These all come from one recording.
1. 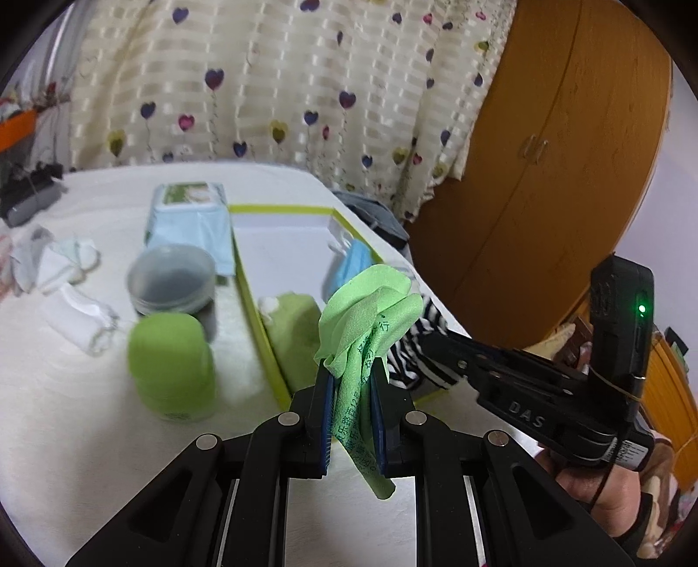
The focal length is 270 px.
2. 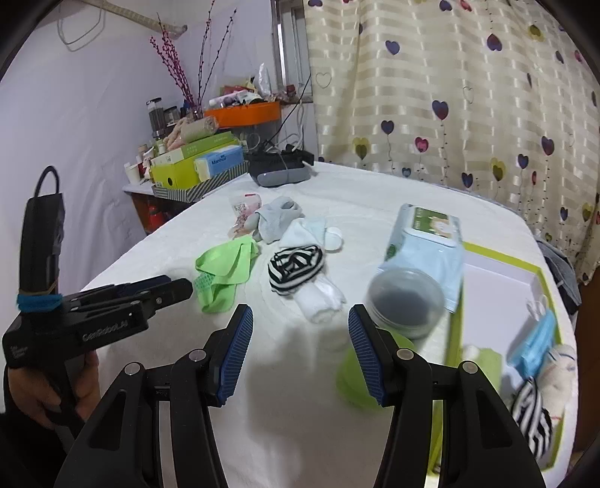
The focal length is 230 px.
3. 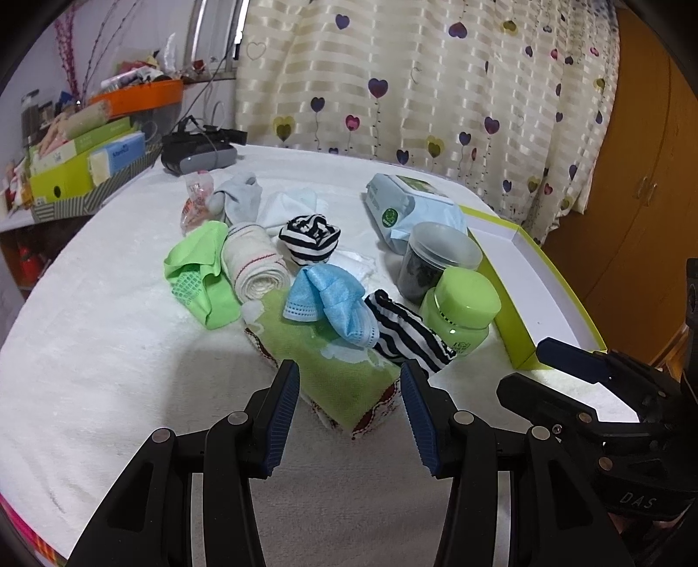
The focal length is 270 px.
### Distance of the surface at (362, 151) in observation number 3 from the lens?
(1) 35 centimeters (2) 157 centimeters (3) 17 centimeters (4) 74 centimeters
(4) 74 centimeters

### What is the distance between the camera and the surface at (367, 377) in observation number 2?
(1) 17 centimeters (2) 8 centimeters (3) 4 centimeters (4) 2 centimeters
(2) 8 centimeters

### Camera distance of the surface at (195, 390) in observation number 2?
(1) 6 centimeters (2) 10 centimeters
(1) 6 centimeters

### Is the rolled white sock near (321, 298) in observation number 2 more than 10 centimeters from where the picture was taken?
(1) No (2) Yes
(2) Yes

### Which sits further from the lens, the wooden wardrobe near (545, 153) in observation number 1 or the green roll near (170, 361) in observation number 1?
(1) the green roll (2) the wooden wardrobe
(2) the wooden wardrobe

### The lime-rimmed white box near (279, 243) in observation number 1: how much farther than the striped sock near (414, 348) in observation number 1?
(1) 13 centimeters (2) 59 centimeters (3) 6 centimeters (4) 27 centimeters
(1) 13 centimeters

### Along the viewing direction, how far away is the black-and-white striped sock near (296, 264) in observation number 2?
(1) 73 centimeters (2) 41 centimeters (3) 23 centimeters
(3) 23 centimeters

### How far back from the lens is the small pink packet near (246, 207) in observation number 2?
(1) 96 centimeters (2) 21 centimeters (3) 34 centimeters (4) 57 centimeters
(3) 34 centimeters

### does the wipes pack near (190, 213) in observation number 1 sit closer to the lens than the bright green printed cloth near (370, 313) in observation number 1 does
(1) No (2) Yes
(1) No

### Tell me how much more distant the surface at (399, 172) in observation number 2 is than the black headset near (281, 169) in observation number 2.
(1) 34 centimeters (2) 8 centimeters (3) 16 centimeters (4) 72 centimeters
(3) 16 centimeters

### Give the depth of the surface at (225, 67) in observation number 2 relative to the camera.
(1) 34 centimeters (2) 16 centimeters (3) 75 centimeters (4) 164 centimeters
(3) 75 centimeters

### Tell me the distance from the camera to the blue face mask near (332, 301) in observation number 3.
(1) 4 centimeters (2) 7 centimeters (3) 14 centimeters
(3) 14 centimeters

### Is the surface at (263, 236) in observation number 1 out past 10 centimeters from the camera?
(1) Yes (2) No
(1) Yes

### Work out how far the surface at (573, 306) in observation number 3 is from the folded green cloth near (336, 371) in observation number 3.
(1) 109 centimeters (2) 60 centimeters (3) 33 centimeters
(3) 33 centimeters

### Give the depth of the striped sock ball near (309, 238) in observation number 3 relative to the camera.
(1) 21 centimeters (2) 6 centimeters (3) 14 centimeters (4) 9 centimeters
(1) 21 centimeters

